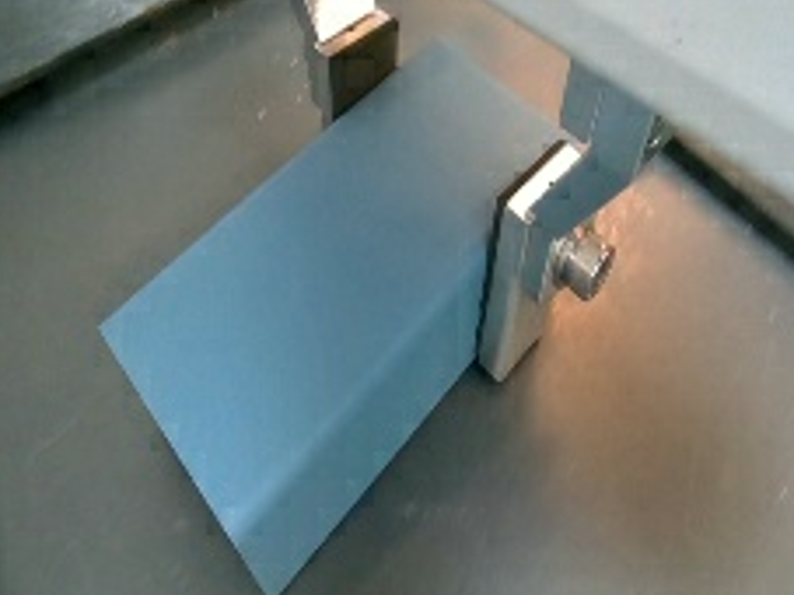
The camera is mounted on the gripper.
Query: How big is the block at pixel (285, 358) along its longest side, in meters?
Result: 0.107 m
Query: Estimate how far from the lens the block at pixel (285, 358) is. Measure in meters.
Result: 0.114 m
